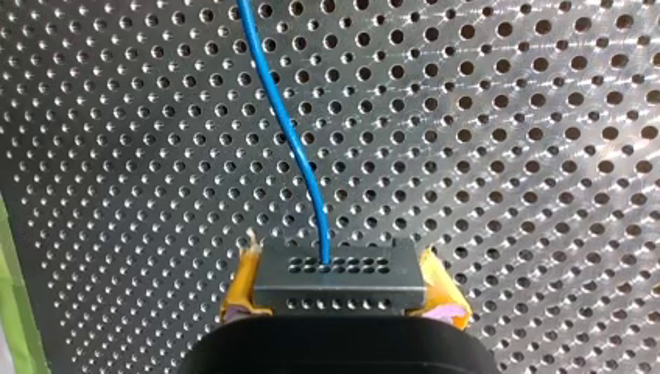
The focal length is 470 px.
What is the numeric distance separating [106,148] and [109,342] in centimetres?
18.5

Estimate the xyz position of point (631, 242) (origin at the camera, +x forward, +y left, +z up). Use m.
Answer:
(0.288, -0.183, -0.026)

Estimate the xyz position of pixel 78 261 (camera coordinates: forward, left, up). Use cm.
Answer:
(40.0, 21.5, -5.2)

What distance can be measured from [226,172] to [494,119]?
0.184 m

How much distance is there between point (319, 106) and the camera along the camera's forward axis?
303 mm

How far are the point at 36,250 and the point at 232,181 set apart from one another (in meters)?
0.205

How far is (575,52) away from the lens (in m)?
0.259

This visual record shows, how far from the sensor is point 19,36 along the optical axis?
0.337 meters

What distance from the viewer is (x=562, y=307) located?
1.028ft

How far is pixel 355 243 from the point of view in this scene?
1.097ft

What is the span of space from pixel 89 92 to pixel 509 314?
336mm

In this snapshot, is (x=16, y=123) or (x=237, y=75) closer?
(x=237, y=75)

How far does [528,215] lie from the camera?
0.297m

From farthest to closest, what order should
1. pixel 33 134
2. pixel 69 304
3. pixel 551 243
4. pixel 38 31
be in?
pixel 69 304, pixel 33 134, pixel 38 31, pixel 551 243

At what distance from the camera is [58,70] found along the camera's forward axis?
339 mm

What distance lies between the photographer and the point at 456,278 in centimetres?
33.0

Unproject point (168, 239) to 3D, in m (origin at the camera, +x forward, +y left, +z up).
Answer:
(0.372, 0.129, -0.031)

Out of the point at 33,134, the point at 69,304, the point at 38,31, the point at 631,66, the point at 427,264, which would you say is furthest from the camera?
the point at 69,304

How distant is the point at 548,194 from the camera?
0.948 feet

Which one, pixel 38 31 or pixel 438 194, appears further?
pixel 38 31

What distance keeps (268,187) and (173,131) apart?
79 millimetres

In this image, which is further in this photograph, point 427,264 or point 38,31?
point 38,31

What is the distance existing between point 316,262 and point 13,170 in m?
0.363
